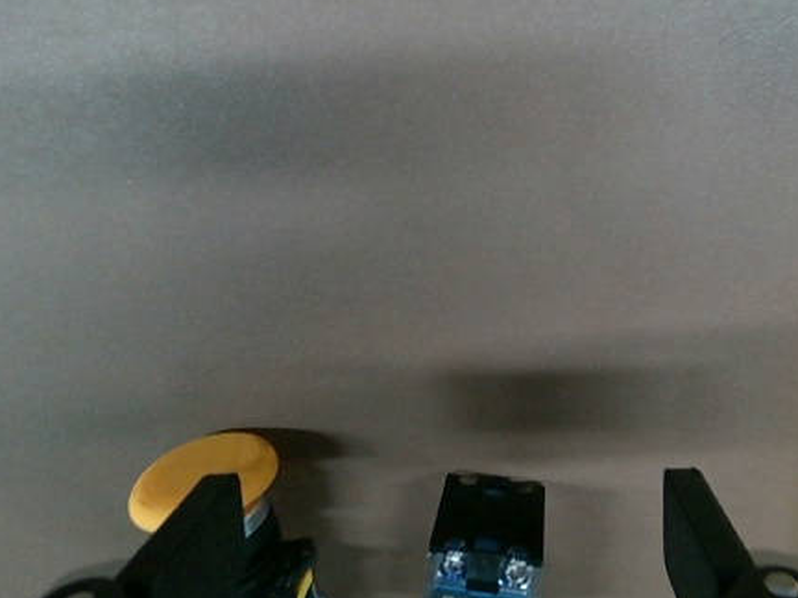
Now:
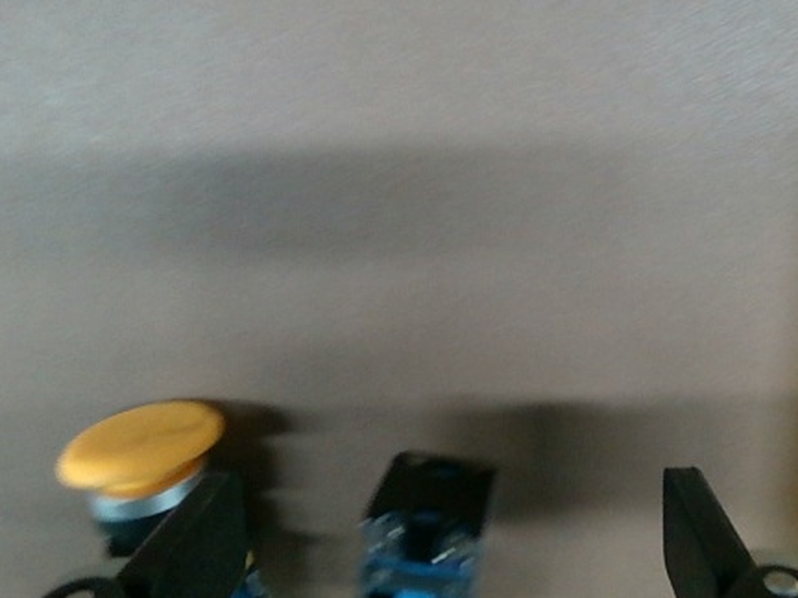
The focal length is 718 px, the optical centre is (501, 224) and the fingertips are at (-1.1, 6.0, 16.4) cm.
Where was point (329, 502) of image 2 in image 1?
[385, 518]
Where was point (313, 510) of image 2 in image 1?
[369, 525]
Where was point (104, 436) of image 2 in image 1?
[166, 473]
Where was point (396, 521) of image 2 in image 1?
[456, 550]
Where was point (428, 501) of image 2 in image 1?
[484, 527]
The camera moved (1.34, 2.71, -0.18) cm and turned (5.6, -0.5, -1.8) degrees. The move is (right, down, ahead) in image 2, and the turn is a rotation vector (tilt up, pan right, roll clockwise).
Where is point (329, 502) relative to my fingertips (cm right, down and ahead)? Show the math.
Match in image 1: (385, 518)
Lens distortion: small
Without the rotation = (385, 518) rotated by (-5.6, 0.5, 1.8) degrees = (375, 599)
Parallax in y = 599 - 502 = 97 px
Pixels from centre = 599 - 224 = 375 px
Depth = (focal length * move down - pixels from centre * move ahead) / parallax = (718 * 2.71 - 375 * (-0.18)) / 97 = (1945.78 - (-67.5)) / 97 = 2013.28 / 97 = 20.8 cm
Right of the camera = (x - centre x) * depth / focal length = (329 - 501) * 20.8 / 718 = -5.0 cm
Down from the camera = (y - centre y) * depth / focal length = (502 - 224) * 20.8 / 718 = 8.1 cm
From the fingertips = (right, down, depth) - fingertips = (-5.0, 8.1, 20.8) - (-1.1, 6.0, 16.4) = (-3.9, 2.1, 4.4) cm
Would closing now pinch that exact spot? no
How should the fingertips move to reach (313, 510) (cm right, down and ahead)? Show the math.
Match in image 1: (369, 525)
Lens distortion: small
Without the rotation = (369, 525) rotated by (-5.6, 0.5, 1.8) degrees = (358, 606)
Parallax in y = 606 - 510 = 96 px
Pixels from centre = 606 - 224 = 382 px
Depth = (focal length * move down - pixels from centre * move ahead) / parallax = (718 * 2.71 - 382 * (-0.18)) / 96 = (1945.78 - (-68.76)) / 96 = 2014.54 / 96 = 21.0 cm
Right of the camera = (x - centre x) * depth / focal length = (313 - 501) * 21.0 / 718 = -5.5 cm
Down from the camera = (y - centre y) * depth / focal length = (510 - 224) * 21.0 / 718 = 8.4 cm
From the fingertips = (right, down, depth) - fingertips = (-5.5, 8.4, 21.0) - (-1.1, 6.0, 16.4) = (-4.4, 2.4, 4.6) cm
Would closing now pinch that exact spot? no
